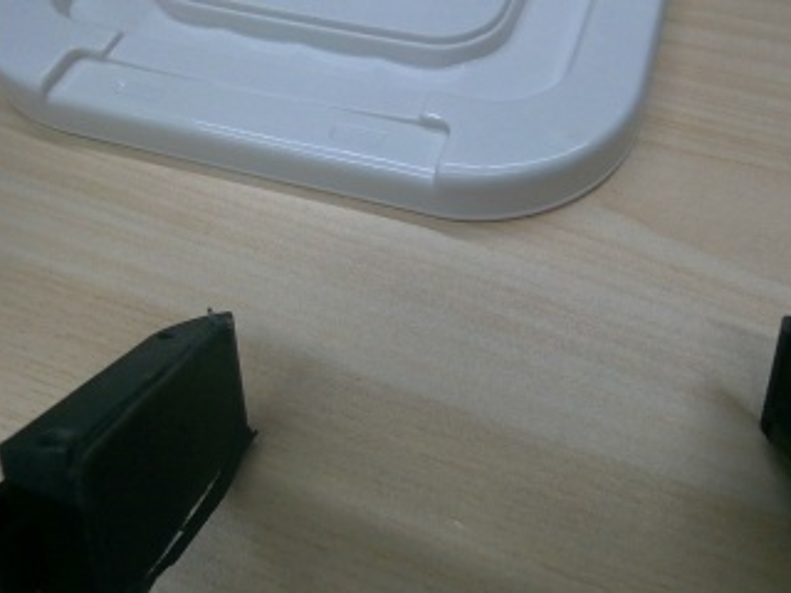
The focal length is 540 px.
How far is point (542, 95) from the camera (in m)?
0.118
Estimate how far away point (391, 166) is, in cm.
11.1
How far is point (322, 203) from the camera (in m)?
0.120
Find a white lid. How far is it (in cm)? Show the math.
Pixel: (339, 112)
Endpoints: (21, 109), (638, 109)
Span in the image = 638 - 21 = 617 px
Real span: about 14.5 cm
Depth = focal length * real span / span in the image = 540 * 14.5 / 617 = 12.7 cm
